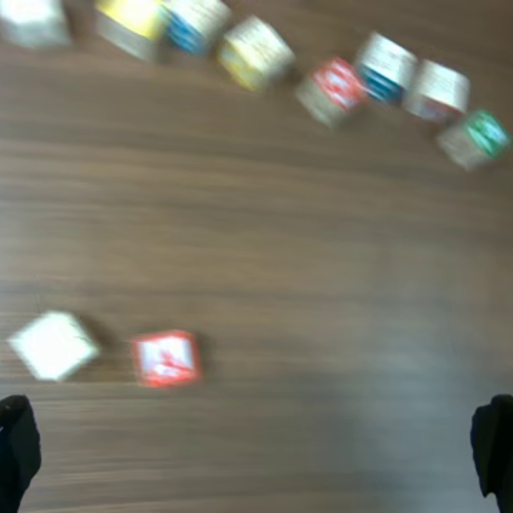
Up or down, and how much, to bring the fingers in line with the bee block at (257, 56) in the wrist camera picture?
The bee block at (257, 56) is 5.7 cm up.
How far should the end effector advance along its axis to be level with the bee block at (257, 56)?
Something like 26.9 cm.
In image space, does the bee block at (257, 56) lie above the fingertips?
Yes.
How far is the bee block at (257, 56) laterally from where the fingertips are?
About 0.5 cm left.
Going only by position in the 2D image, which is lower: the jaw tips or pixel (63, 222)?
The jaw tips are lower in the 2D image.
